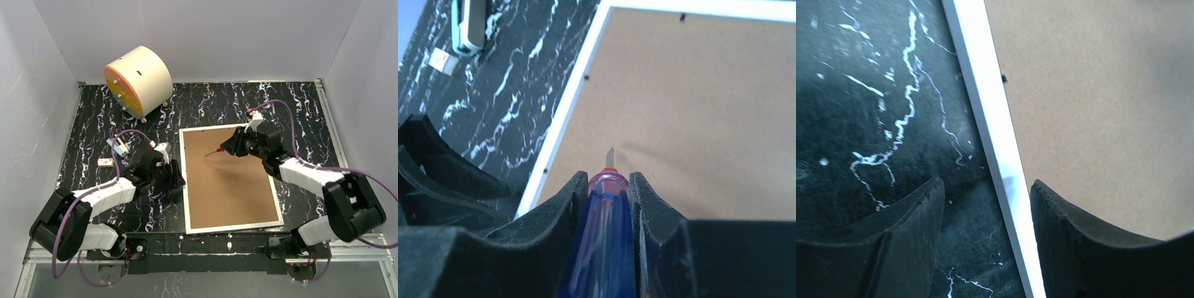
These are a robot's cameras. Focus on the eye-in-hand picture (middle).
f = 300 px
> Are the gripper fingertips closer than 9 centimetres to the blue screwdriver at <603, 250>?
yes
